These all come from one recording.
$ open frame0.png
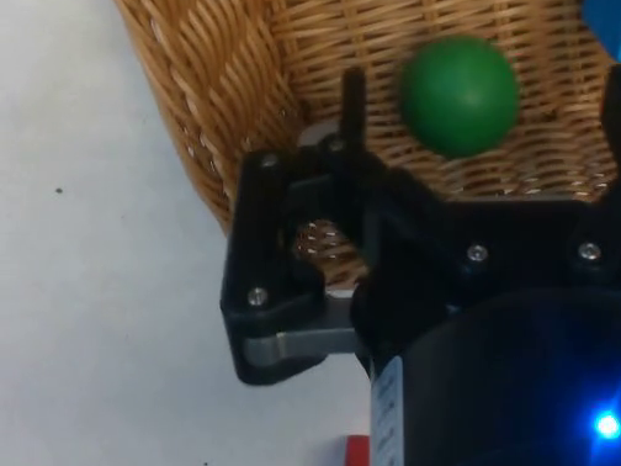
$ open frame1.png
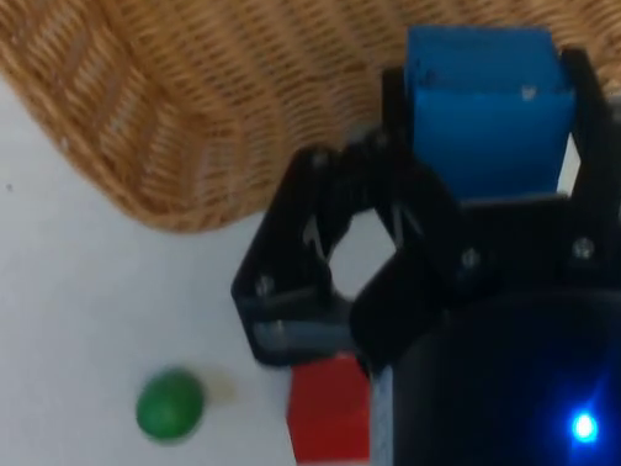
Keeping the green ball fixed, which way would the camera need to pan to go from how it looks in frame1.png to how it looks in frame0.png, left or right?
left
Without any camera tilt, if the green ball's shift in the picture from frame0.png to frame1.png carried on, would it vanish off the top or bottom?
bottom
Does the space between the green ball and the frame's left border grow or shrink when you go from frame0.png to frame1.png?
shrink
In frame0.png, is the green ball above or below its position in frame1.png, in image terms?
above
